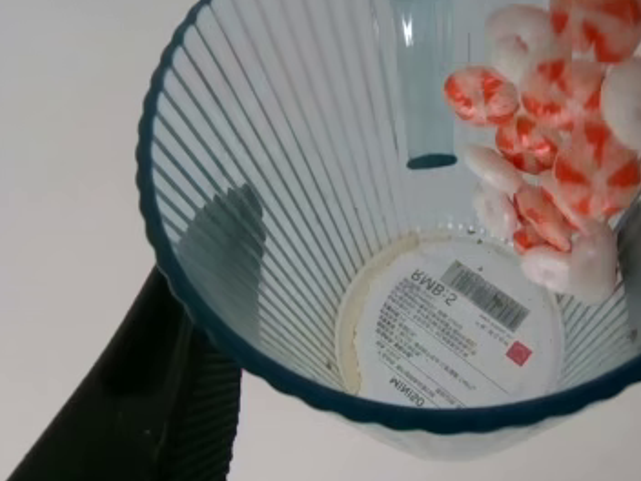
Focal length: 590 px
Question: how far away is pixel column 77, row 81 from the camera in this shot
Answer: 33.9 centimetres

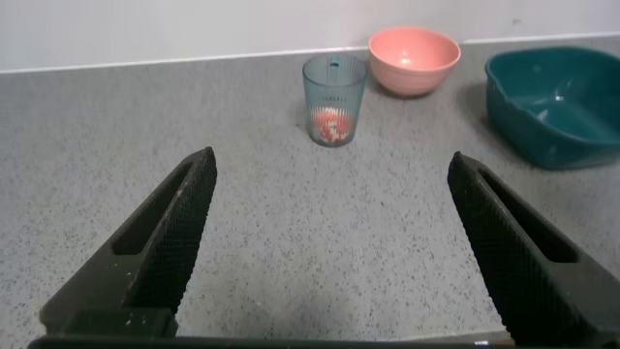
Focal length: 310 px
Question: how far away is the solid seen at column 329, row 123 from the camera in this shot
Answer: 43.3 centimetres

